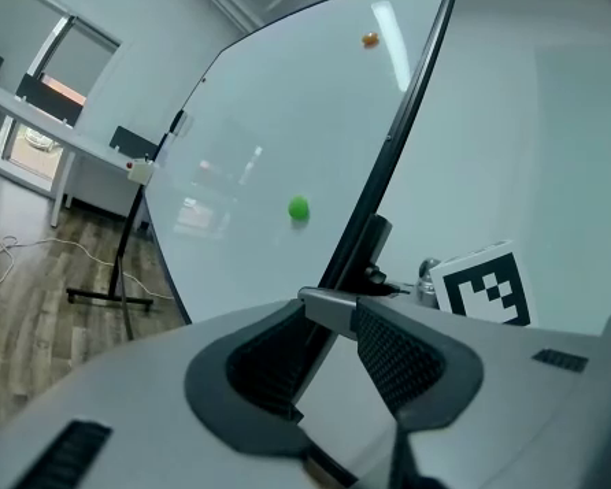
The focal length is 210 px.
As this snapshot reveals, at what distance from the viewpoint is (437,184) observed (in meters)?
0.648

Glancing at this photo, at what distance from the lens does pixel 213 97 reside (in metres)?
0.612

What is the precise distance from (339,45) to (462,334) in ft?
1.575

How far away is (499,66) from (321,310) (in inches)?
47.00

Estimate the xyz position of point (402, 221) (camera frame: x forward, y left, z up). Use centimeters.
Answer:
(72.0, -36.0, 7.9)

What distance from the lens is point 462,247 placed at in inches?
23.29

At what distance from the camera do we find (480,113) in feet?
1.773

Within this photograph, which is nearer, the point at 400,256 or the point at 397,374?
the point at 397,374

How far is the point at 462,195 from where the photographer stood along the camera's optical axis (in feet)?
1.953

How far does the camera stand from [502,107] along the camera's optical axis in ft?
1.587

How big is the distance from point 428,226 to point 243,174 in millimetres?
635

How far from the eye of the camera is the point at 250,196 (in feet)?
1.088

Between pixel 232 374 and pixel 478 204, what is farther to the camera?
pixel 478 204

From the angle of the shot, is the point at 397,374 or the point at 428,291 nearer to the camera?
the point at 397,374

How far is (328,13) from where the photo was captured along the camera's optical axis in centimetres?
34.1

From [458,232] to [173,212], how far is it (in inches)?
35.08

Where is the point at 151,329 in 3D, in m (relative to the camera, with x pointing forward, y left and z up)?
(1.183, 0.981, -0.578)
